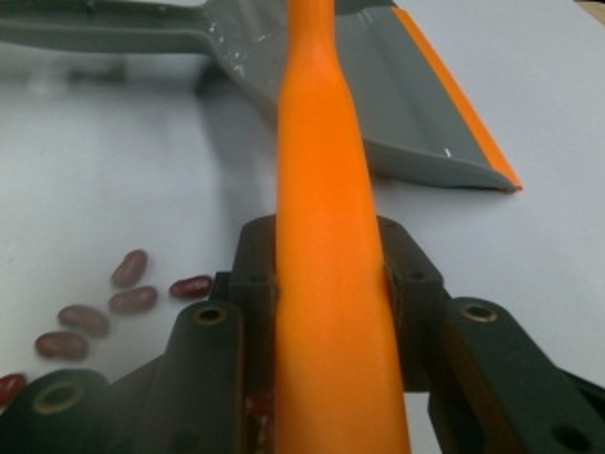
The camera sees the spot at column 430, row 127 at a depth of 22.2 cm.
The distance between the lens and the spot at column 386, row 381 is 6.9 cm.
Looking at the spot at column 267, row 244 and the spot at column 220, row 383, the camera sits closer to the spot at column 220, row 383.
